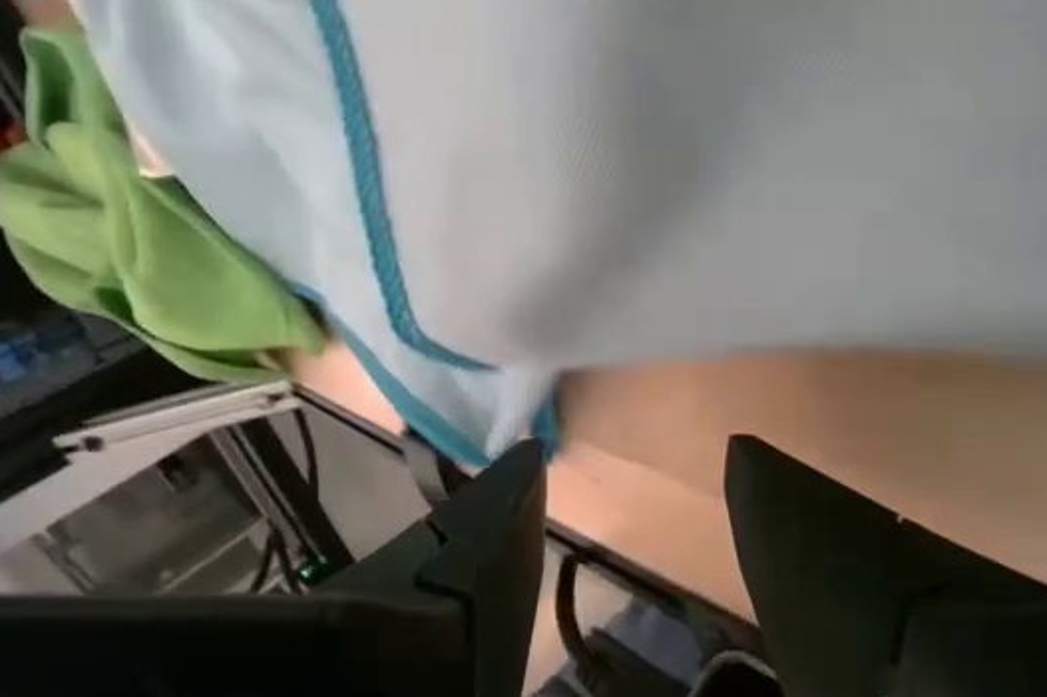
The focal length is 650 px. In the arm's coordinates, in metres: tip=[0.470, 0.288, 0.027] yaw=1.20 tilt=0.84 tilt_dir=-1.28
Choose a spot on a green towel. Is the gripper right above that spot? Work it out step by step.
Green towel: pixel (120, 247)
Spot straight below the gripper: (720, 372)
Error right in the image ≈ -0.227 m
Error up in the image ≈ -0.060 m (measured parallel to the ground, though from here the point appears above the landing spot)
Image right, in the arm's axes = (cos(yaw), sin(yaw)) = (cos(1.20), sin(1.20)) = (0.362, 0.932)
Image up, in the arm's axes = (-sin(yaw), cos(yaw)) = (-0.932, 0.362)
Move = error right × image right + error up × image up = -0.227 × (0.362, 0.932) + (-0.060) × (-0.932, 0.362) = (-0.026, -0.233) m
Target = tip + move = (0.470, 0.288) + (-0.026, -0.233) = (0.444, 0.055) m
Distance to move = √((-0.026)² + (-0.233)²) = 0.234 m
Lined up (within 0.02 m)? 0.234 ≥ 0.02, so no
